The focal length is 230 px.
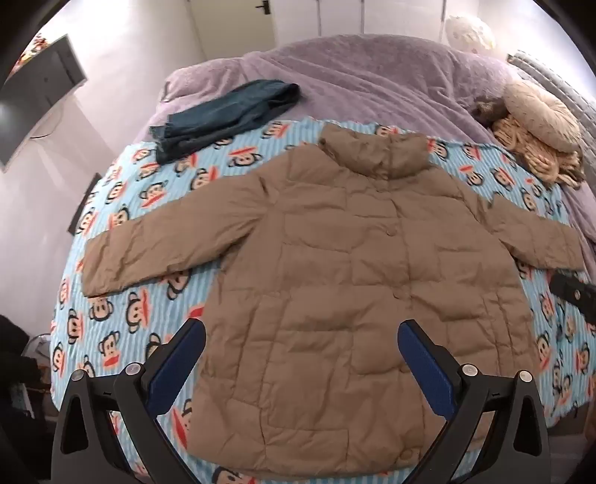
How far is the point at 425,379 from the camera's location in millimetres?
72

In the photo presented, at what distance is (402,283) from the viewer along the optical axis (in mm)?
311

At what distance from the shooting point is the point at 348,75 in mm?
663

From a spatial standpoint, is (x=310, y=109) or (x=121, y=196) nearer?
(x=121, y=196)

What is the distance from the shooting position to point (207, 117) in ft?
1.747

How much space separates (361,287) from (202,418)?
28.4 cm

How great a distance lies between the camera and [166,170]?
0.486 meters

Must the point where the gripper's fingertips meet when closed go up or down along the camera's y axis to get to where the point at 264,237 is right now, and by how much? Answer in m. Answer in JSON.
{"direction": "up", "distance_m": 0.061}

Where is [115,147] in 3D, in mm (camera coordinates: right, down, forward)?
(-1270, -731, 1071)

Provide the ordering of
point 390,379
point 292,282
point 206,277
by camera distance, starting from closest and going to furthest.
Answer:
point 390,379
point 292,282
point 206,277

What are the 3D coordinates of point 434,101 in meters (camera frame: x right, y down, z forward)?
(0.498, -0.568, 0.606)

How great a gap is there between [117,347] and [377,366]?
43.7 cm

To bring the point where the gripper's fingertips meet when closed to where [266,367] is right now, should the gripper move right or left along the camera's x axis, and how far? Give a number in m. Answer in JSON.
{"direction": "left", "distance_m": 0.042}

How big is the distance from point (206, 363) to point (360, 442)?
22.3 centimetres

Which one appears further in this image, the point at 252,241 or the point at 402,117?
the point at 402,117

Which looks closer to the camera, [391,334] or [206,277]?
[391,334]

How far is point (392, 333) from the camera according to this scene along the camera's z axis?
0.270 m

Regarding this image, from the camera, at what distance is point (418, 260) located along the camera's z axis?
0.323m

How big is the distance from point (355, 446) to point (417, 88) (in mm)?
1064

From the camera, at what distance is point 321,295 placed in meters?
0.304

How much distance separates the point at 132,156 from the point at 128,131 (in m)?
1.146

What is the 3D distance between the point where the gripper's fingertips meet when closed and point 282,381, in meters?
0.172

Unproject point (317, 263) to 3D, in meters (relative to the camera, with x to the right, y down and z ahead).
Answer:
(0.026, 0.013, 0.329)

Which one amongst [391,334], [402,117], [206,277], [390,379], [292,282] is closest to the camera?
[390,379]

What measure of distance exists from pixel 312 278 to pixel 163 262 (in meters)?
0.255

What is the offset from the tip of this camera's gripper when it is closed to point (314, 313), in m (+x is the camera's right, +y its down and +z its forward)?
(0.020, 0.042, 0.162)

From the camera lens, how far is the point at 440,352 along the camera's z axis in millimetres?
72
